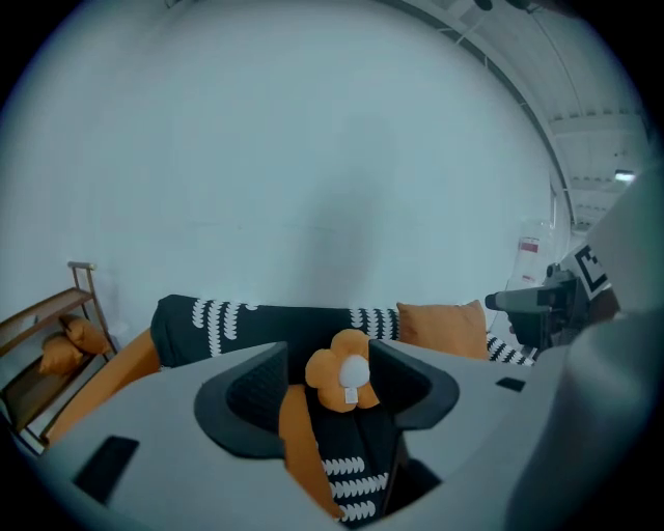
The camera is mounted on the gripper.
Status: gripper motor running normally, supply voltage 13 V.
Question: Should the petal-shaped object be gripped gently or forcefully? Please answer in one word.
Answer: Gently

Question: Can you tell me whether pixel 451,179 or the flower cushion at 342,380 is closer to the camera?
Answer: the flower cushion at 342,380

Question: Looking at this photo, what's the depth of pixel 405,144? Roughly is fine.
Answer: 479mm

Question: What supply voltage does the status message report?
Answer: 13 V

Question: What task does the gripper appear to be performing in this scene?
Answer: It appears to be picking up or placing a flower-shaped cushion at a sofa.

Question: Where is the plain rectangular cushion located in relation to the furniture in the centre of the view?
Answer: The plain orange-brown cushion is resting on the sofa, against its backrest.

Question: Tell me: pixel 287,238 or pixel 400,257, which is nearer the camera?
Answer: pixel 287,238

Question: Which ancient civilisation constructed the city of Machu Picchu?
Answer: The Inca civilisation

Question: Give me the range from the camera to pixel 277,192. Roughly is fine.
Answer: 457mm

